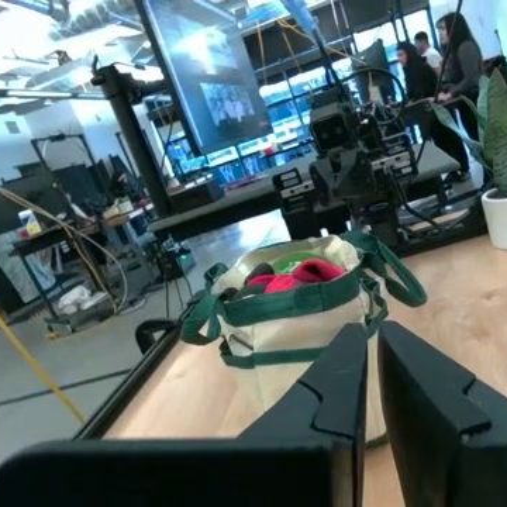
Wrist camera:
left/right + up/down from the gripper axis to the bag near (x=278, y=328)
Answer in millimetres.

42 left, 100 down

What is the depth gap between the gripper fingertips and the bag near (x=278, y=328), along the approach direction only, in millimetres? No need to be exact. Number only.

187

